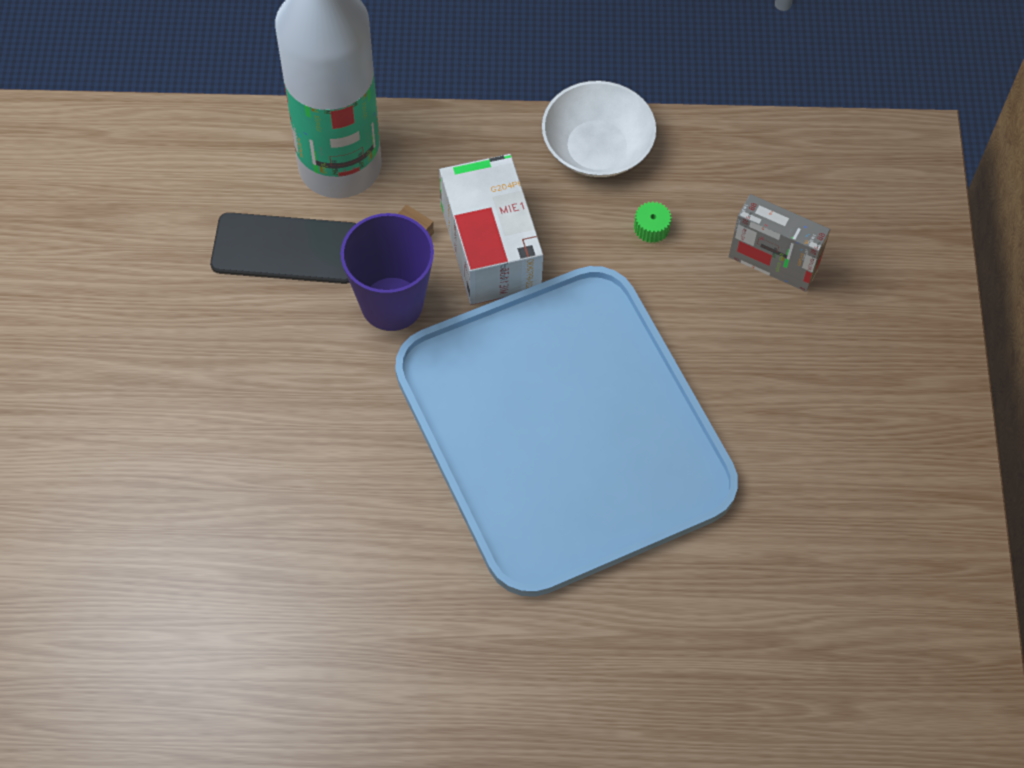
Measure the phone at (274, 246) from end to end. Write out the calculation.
Actual size ≈ 13.0 cm
Edges: (214, 242), (340, 252)
Size in pixels = √((340 − 214)² + (252 − 242)²) = 126 px
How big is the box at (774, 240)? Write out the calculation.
Actual size ≈ 9.1 cm
Edges: (736, 224), (820, 261)
Size in pixels = √((820 − 736)² + (261 − 224)²) = 92 px
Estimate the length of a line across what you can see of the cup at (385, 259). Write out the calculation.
Actual size ≈ 11.3 cm
Edges: (371, 324), (395, 214)
Size in pixels = √((395 − 371)² + (324 − 214)²) = 113 px
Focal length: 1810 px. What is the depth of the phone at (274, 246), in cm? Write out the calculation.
Distance = focal length × actual size ÷ size in pixels = 1810 × 13.0 ÷ 126 = 186.7 cm
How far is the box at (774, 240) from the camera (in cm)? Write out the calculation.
Distance = focal length × actual size ÷ size in pixels = 1810 × 9.1 ÷ 92 = 179.0 cm
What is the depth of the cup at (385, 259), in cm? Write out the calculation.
Distance = focal length × actual size ÷ size in pixels = 1810 × 11.3 ÷ 113 = 181.0 cm
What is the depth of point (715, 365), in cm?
180.3
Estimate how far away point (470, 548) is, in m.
1.71
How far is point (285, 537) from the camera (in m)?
1.71
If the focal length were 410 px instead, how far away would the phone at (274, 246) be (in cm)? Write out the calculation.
Distance = focal length × actual size ÷ size in pixels = 410 × 13.0 ÷ 126 = 42.3 cm
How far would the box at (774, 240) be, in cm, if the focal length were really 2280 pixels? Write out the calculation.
Distance = focal length × actual size ÷ size in pixels = 2280 × 9.1 ÷ 92 = 225.5 cm
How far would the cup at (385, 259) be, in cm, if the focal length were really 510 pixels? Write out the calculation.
Distance = focal length × actual size ÷ size in pixels = 510 × 11.3 ÷ 113 = 51.0 cm
